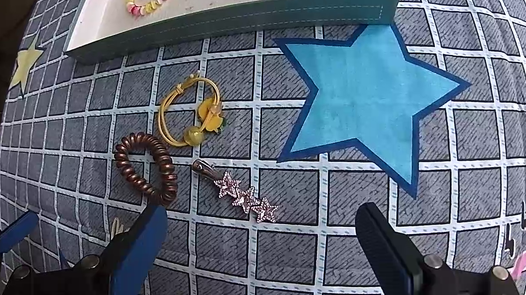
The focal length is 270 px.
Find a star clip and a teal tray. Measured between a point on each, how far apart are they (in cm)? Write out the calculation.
Star clip: pixel (241, 193), depth ~ 16.1 cm
Teal tray: pixel (232, 18), depth ~ 16.8 cm
Offset across the image ~ 11.4 cm
Depth offset = 16.8 - 16.1 = 0.7 cm
Straight-line distance = sqrt(offset across the image**2 + depth offset**2) = sqrt(11.4**2 + 0.7**2) = 11.4 cm
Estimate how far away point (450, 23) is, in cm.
14.9
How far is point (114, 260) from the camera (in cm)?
7.0
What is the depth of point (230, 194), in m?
0.169
